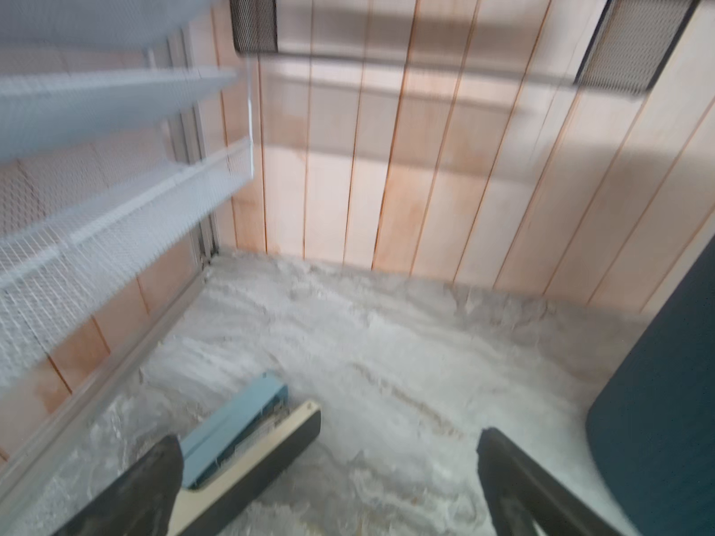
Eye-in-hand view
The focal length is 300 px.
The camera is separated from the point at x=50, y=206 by 238 millimeters.
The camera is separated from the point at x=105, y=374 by 305 millimeters.
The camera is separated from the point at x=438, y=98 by 397 millimeters.
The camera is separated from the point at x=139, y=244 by 202 millimeters.
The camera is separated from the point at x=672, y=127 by 402 millimeters.
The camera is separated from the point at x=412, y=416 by 290 millimeters.
